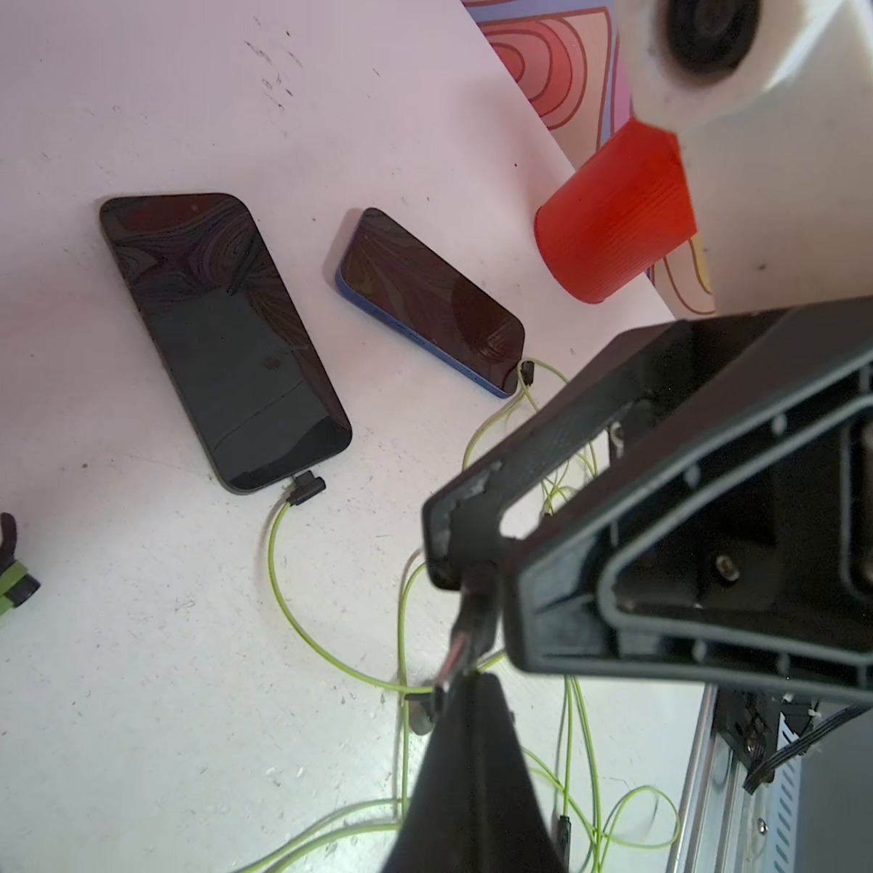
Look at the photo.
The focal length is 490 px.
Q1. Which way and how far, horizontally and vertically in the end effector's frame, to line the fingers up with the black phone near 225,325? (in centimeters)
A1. The alignment correction needed for the black phone near 225,325 in the tool frame is 12.2 centimeters to the left and 2.0 centimeters up.

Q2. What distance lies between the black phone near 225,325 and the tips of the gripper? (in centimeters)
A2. The distance separating the black phone near 225,325 from the fingertips is 21.9 centimeters.

